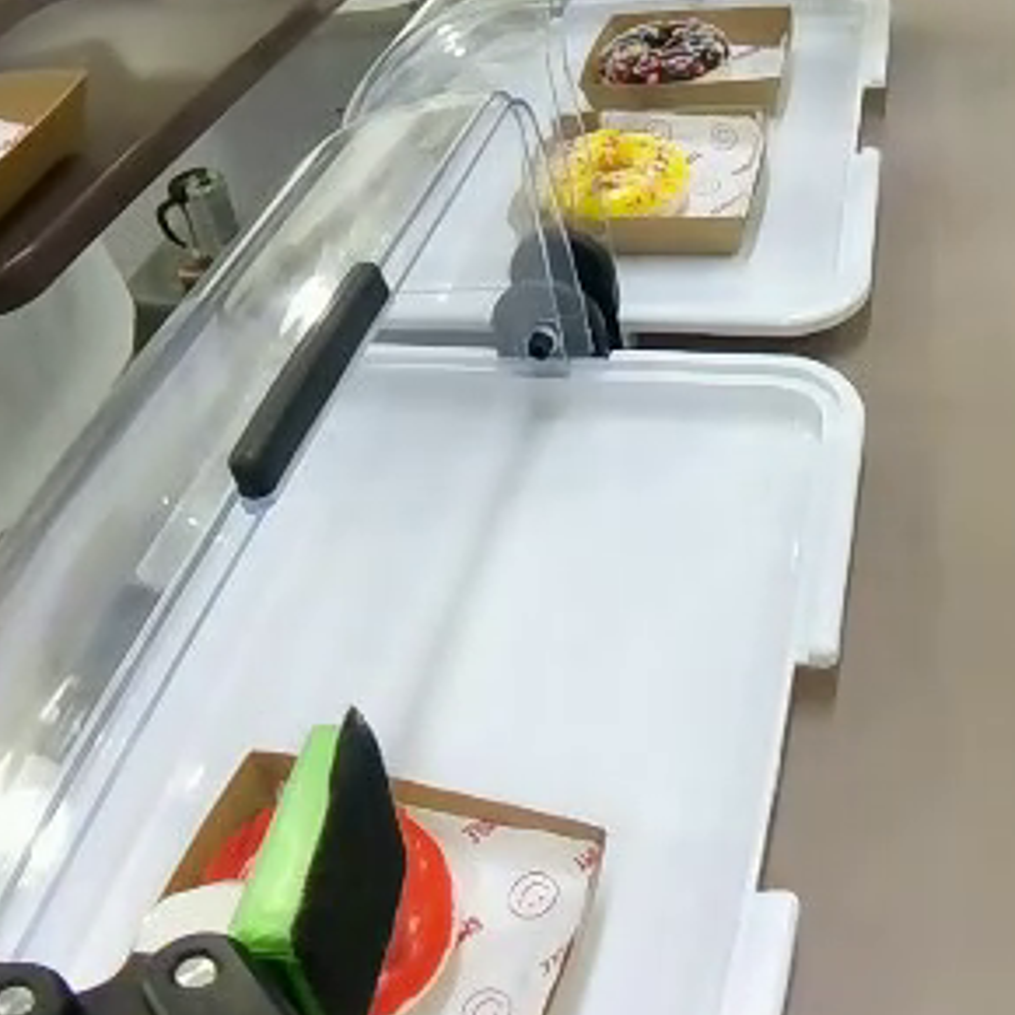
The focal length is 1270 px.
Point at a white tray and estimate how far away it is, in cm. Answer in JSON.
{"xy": [453, 579], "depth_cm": 54.1}
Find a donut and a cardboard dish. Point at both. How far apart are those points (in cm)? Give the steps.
Donut: at (677, 50), depth: about 86.6 cm
Cardboard dish: at (747, 85), depth: about 83.5 cm
Gap in the image plane: about 5.5 cm
Depth gap = 86.6 - 83.5 = 3.1 cm
Total distance = sqrt(gap in the image plane^2 + depth gap^2) = sqrt(5.5^2 + 3.1^2) = 6.3 cm
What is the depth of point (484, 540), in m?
0.559
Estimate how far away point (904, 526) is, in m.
0.543
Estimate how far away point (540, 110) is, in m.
0.558
